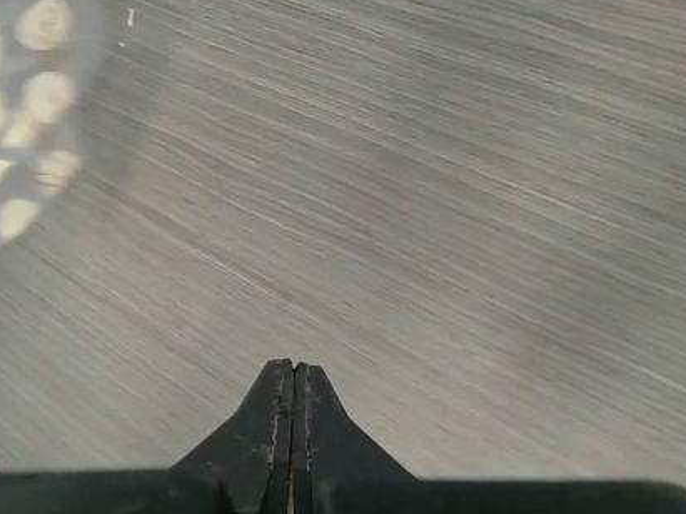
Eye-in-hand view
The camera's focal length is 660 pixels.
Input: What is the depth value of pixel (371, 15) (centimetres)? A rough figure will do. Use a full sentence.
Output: The camera sees pixel (371, 15) at a depth of 35 cm.
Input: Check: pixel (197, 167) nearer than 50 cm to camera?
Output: Yes
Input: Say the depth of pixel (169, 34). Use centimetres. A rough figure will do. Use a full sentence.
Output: The camera sees pixel (169, 34) at a depth of 40 cm.
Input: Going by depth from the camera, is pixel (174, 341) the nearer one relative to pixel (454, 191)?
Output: No
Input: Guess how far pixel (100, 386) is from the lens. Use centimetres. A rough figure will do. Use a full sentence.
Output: From where the picture was taken, pixel (100, 386) is about 41 cm away.
